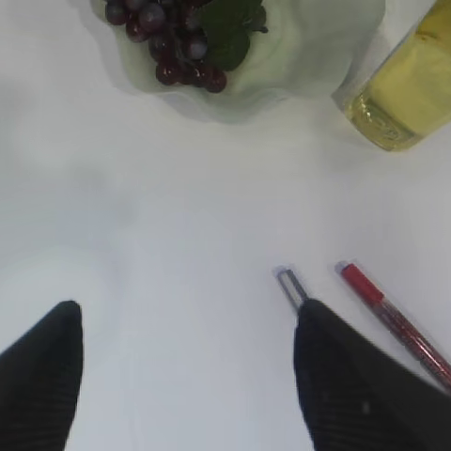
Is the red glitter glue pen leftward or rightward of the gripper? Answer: Right!
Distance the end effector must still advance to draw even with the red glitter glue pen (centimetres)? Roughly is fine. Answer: That'd be 19 cm.
